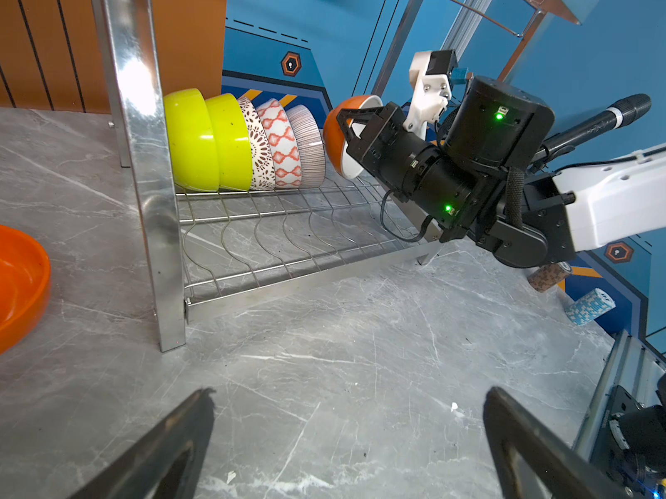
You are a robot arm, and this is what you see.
Tell me which of the spot at (409,153) and the steel dish rack at (145,150) is more distant from the lens. Use a full sentence. Of the spot at (409,153) and the steel dish rack at (145,150), the one with the larger depth is the spot at (409,153).
Tell me which of the spot at (238,47) and the spot at (397,286) is more distant from the lens. Use a full sentence. Out of the spot at (238,47) and the spot at (397,286), the one further from the camera is the spot at (238,47).
how far is the spot at (397,286) from the spot at (61,426) in real life
No need to be exact. Use a full sentence. The spot at (61,426) and the spot at (397,286) are 369 mm apart.
Distance of the spot at (61,426) from the lens? No need to be exact. Use a full sentence. In this image, the depth of the spot at (61,426) is roughly 219 mm.
In the actual world, the spot at (334,25) is how far from the steel dish rack at (145,150)? No need to be exact. Use a full sentence. The distance of the spot at (334,25) from the steel dish rack at (145,150) is about 560 mm.
Distance from camera to the spot at (589,366): does it exceed 300 mm? Yep.
How much distance separates the camera from the spot at (334,25)? No need to be exact. Use a full sentence. The depth of the spot at (334,25) is 564 mm.
